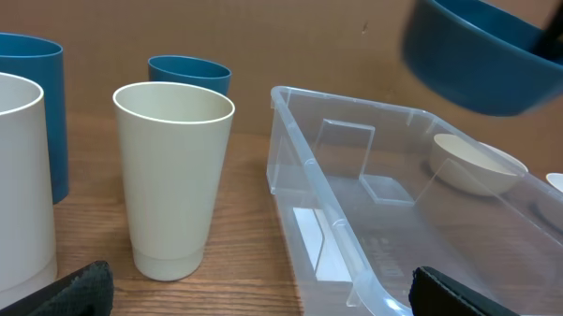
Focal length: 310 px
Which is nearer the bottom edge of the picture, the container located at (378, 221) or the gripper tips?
the gripper tips
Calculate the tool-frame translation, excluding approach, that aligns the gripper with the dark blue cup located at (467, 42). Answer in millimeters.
right by 160 mm; up by 58 mm
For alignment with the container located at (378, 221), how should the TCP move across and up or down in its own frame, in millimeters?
right by 164 mm; down by 186 mm
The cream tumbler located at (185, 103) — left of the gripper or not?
yep
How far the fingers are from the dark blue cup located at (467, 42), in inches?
9.9 in
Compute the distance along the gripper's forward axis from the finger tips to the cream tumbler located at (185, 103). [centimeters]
19.5 cm
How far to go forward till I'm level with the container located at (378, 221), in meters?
0.288 m
